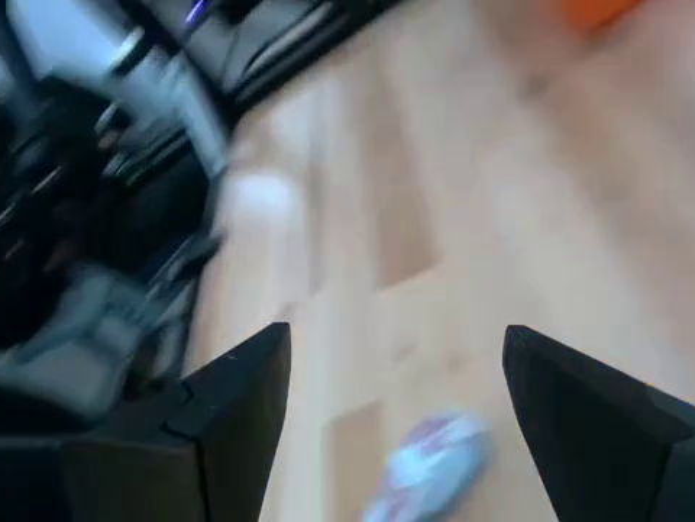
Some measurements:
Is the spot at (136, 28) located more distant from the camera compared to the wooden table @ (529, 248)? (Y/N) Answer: Y
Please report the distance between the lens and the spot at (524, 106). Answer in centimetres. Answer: Looks like 32.7 centimetres.
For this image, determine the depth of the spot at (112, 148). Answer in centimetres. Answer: Around 69.9 centimetres.
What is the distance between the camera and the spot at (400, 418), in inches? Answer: About 9.7 inches from the camera.
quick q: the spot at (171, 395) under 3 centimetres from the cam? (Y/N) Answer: N
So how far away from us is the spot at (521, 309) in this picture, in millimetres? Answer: 241 millimetres, roughly.
